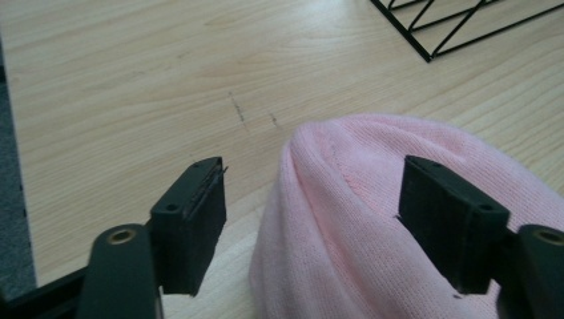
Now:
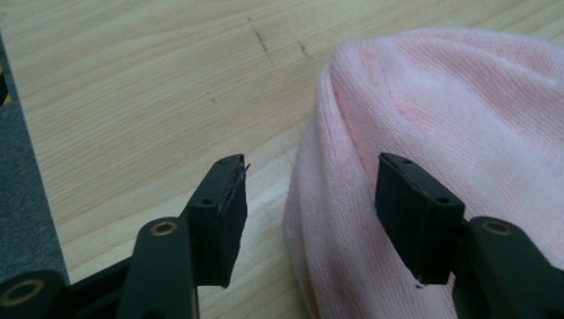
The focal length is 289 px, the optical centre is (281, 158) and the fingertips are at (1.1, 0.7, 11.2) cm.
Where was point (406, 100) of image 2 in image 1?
[351, 171]
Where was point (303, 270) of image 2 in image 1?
[264, 317]
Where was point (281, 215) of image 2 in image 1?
[248, 267]
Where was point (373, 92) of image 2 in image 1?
[322, 165]
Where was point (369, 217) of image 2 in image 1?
[320, 269]
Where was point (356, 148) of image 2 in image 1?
[311, 209]
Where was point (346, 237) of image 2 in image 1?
[300, 286]
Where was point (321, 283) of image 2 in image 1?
out of view
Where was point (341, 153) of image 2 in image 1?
[297, 215]
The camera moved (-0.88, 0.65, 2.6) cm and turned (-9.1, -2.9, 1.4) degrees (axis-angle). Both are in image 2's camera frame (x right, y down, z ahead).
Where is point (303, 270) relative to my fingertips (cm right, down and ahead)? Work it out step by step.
Match in image 1: (264, 317)
Lens distortion: small
Corrected for the turn = (264, 317) rotated by (9.1, 2.9, -1.4) degrees = (282, 262)
Disparity in x = 282 - 303 = -21 px
Pixels from centre = 282 - 281 = 1 px
Depth = (focal length * move right - pixels from centre * move ahead) / disparity = (289 * (-0.88) - 1 * 2.6) / (-21) = (-254.32 - 2.6) / (-21) = -256.92 / (-21) = 12.2 cm
Right of the camera = (x - centre x) * depth / focal length = (303 - 281) * 12.2 / 289 = 0.9 cm
Down from the camera = (y - centre y) * depth / focal length = (270 - 158) * 12.2 / 289 = 4.7 cm
Offset = (right, down, depth) - fingertips = (0.9, 4.7, 12.2) - (1.1, 0.7, 11.2) = (-0.2, 4.0, 1.0) cm
Between the fingers? no
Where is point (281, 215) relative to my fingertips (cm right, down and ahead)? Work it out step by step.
Match in image 1: (248, 267)
Lens distortion: small
Corrected for the turn = (248, 267) rotated by (9.1, 2.9, -1.4) degrees = (266, 217)
Disparity in x = 266 - 281 = -15 px
Pixels from centre = 266 - 281 = -15 px
Depth = (focal length * move right - pixels from centre * move ahead) / disparity = (289 * (-0.88) - (-15) * 2.6) / (-15) = (-254.32 - (-39)) / (-15) = -215.32 / (-15) = 14.4 cm
Right of the camera = (x - centre x) * depth / focal length = (281 - 281) * 14.4 / 289 = 0.0 cm
Down from the camera = (y - centre y) * depth / focal length = (215 - 158) * 14.4 / 289 = 2.8 cm
Offset = (right, down, depth) - fingertips = (0.0, 2.8, 14.4) - (1.1, 0.7, 11.2) = (-1.1, 2.1, 3.2) cm
Between the fingers? no
